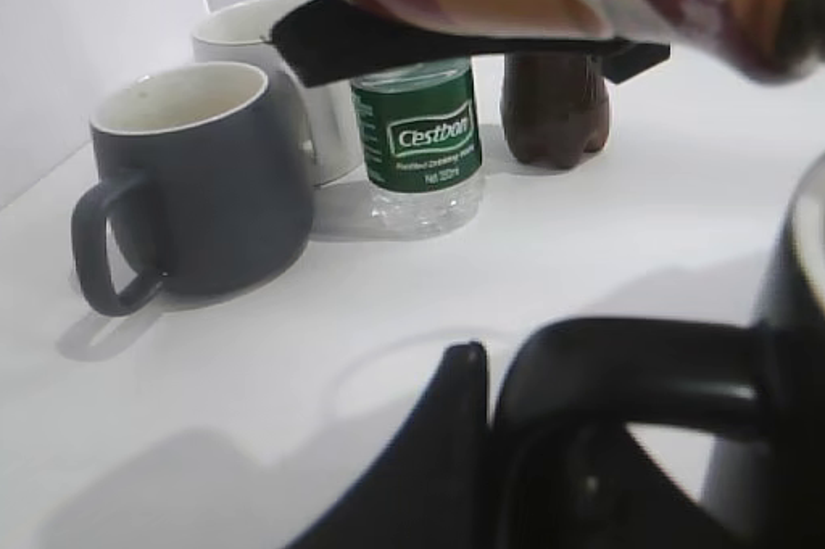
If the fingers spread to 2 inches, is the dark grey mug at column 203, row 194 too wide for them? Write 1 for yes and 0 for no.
1
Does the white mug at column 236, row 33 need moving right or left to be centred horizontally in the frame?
Right.
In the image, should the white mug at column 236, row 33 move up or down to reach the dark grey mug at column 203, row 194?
Down.
